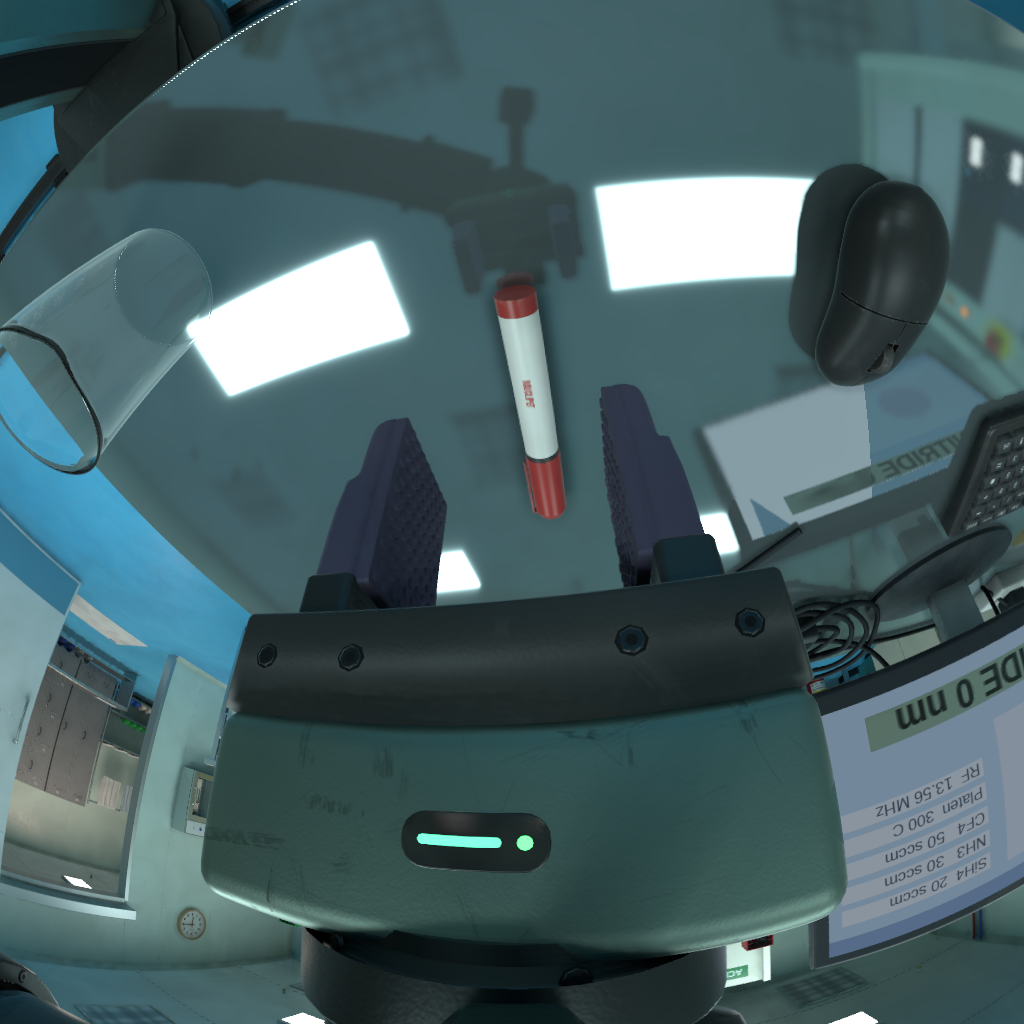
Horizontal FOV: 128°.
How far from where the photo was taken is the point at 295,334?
190 millimetres

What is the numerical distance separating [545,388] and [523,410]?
0.60 inches

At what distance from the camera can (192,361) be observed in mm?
195

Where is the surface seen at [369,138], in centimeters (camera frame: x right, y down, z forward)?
(-5.3, -14.0, 12.6)

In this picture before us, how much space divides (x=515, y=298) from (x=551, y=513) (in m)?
0.128

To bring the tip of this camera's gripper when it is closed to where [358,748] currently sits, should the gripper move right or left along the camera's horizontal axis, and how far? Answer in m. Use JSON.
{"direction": "left", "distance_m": 0.023}

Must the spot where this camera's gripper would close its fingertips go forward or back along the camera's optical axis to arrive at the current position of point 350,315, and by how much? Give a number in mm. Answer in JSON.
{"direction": "forward", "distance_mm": 55}

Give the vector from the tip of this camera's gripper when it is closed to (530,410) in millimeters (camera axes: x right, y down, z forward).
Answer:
(8, -30, 77)

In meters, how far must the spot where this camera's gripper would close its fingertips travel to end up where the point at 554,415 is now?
0.107

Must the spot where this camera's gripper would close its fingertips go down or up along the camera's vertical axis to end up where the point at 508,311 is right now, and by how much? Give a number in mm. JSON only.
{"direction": "up", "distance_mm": 62}

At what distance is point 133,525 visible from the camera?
5.264 feet

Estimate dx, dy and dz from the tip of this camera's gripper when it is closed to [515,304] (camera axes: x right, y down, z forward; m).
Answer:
(0.001, -0.064, 0.037)

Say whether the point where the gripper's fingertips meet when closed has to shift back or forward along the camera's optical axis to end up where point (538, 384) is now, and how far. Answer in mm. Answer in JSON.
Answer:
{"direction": "forward", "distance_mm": 67}

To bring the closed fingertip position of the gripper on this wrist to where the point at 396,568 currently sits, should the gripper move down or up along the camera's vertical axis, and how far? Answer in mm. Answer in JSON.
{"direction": "down", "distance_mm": 30}

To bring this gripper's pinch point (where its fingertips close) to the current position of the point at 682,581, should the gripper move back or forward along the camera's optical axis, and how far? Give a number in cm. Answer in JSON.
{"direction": "back", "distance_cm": 6.5}

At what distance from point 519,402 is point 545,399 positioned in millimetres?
12

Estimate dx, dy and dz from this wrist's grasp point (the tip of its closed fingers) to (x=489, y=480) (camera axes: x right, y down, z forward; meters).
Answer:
(-0.014, -0.001, 0.136)

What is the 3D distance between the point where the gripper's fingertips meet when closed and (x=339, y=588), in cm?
6.6

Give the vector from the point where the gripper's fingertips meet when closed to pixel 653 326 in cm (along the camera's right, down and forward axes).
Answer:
(6.3, -6.7, 5.9)

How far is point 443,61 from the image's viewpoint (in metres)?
0.104
